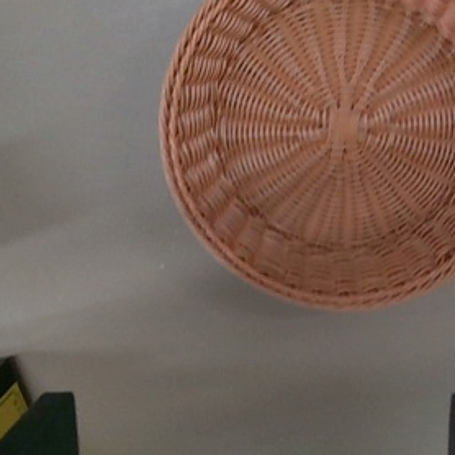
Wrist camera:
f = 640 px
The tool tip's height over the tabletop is 40.4 cm.
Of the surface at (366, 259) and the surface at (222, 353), the surface at (222, 353) is lower.
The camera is 55.0 cm above the tabletop.
